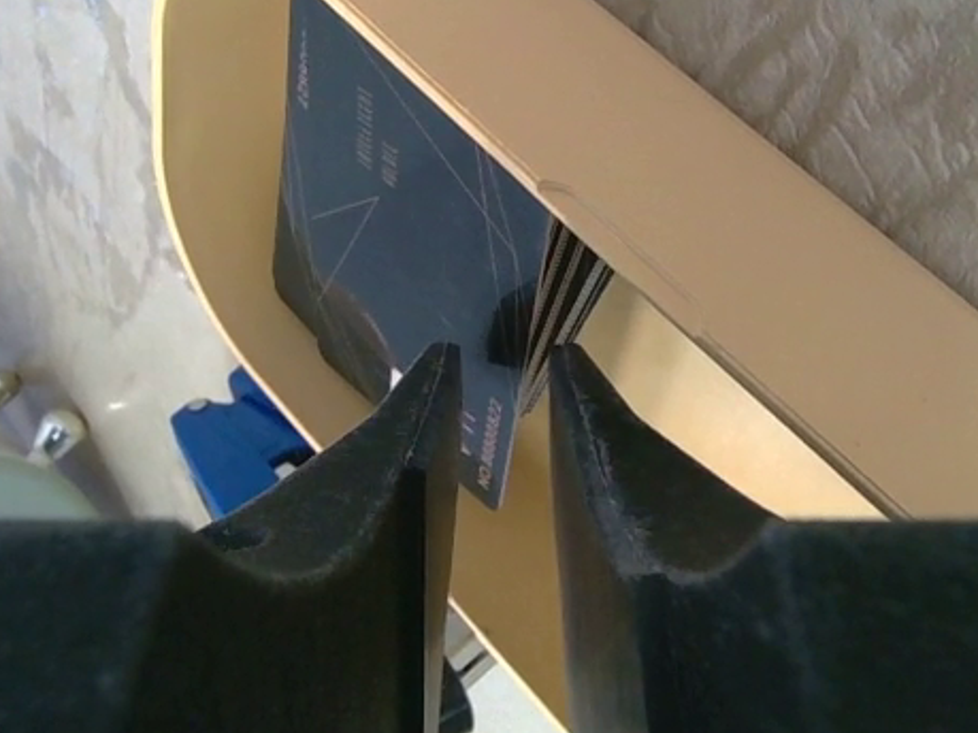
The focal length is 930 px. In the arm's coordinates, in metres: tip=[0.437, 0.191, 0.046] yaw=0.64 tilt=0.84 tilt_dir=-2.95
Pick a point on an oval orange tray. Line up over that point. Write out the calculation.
Oval orange tray: at (787, 297)
Where the gripper would land: (520, 352)
Offset right in the picture ≈ 0.044 m
Offset up in the picture ≈ 0.032 m
Picture right, in the arm's axes = (cos(yaw), sin(yaw)) = (cos(0.64), sin(0.64)) = (0.802, 0.597)
Picture up, in the arm's axes = (-sin(yaw), cos(yaw)) = (-0.597, 0.802)
Move = offset right × picture right + offset up × picture up = 0.044 × (0.802, 0.597) + 0.032 × (-0.597, 0.802) = (0.016, 0.052) m
New position = tip + move = (0.437, 0.191) + (0.016, 0.052) = (0.453, 0.243) m
Length of the move = √(0.016² + 0.052²) = 0.054 m
Lined up to begin with (within 0.02 m)? 0.054 ≥ 0.02, so no
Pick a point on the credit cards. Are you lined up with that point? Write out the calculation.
Credit cards: at (390, 201)
Where the gripper would land: (520, 352)
Offset right in the picture ≈ -0.026 m
Offset up in the picture ≈ 0.020 m
Picture right, in the arm's axes = (cos(yaw), sin(yaw)) = (cos(0.64), sin(0.64)) = (0.802, 0.597)
Picture up, in the arm's axes = (-sin(yaw), cos(yaw)) = (-0.597, 0.802)
Move = offset right × picture right + offset up × picture up = -0.026 × (0.802, 0.597) + 0.020 × (-0.597, 0.802) = (-0.033, 0.001) m
New position = tip + move = (0.437, 0.191) + (-0.033, 0.001) = (0.404, 0.192) m
Length of the move = √((-0.033)² + 0.001²) = 0.033 m
Lined up (within 0.02 m)? 0.033 ≥ 0.02, so no
